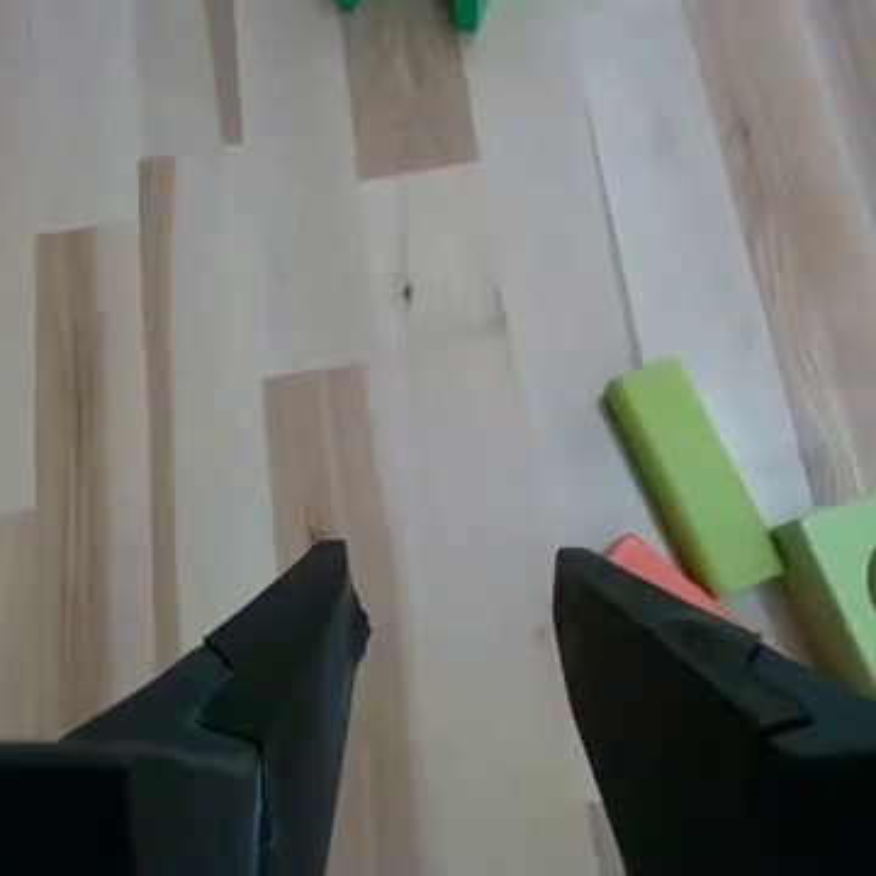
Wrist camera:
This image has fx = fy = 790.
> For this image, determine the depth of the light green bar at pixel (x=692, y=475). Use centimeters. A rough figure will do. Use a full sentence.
Measured from the camera, the light green bar at pixel (x=692, y=475) is 25 cm away.
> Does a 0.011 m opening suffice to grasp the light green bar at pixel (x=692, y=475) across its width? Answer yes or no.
No
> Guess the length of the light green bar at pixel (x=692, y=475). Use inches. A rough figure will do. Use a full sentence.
Tip to tip, the light green bar at pixel (x=692, y=475) measures about 3 in.
